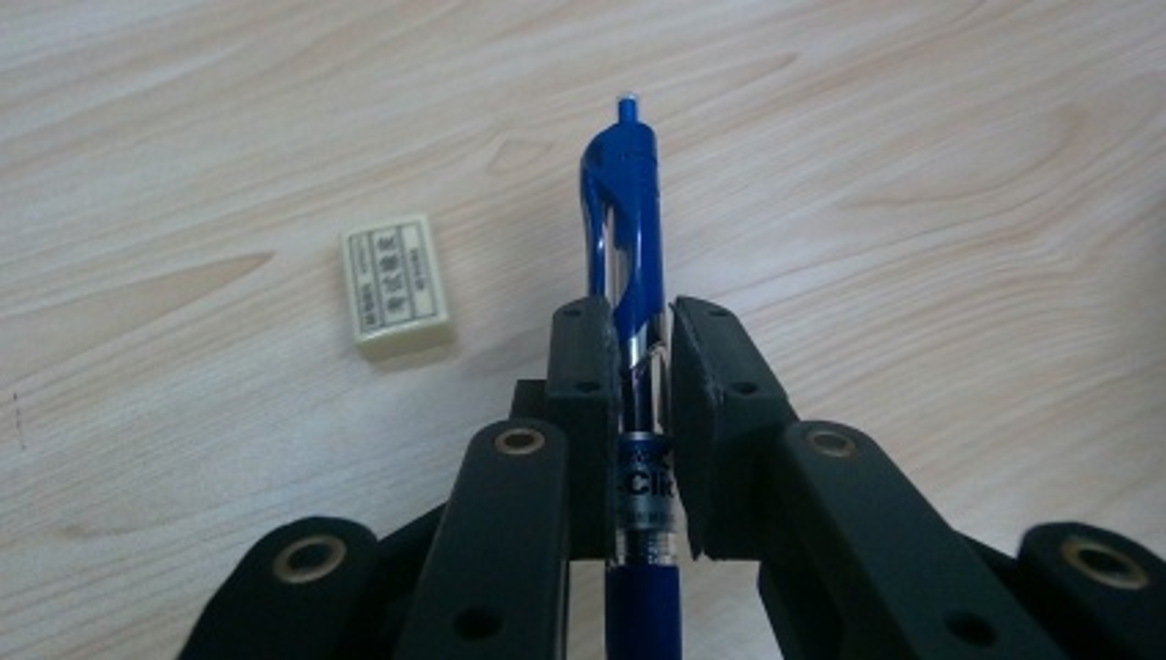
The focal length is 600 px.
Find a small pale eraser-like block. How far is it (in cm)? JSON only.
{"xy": [400, 306], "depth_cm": 13.9}
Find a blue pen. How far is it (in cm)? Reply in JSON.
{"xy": [617, 171], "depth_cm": 12.5}
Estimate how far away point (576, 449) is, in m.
0.078
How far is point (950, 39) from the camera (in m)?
0.209
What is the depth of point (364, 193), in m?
0.168
